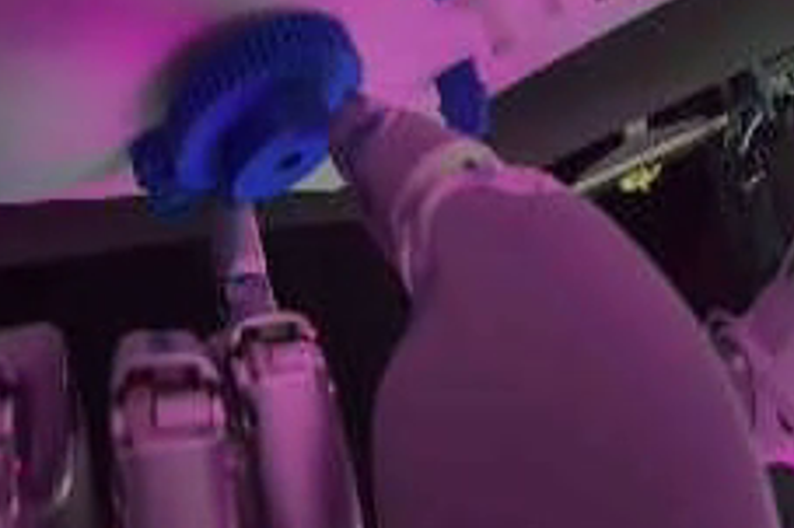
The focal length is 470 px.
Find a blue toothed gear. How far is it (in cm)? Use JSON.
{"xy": [253, 110], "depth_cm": 12.4}
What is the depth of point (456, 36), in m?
0.168
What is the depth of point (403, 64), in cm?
17.5
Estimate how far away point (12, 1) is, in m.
0.069
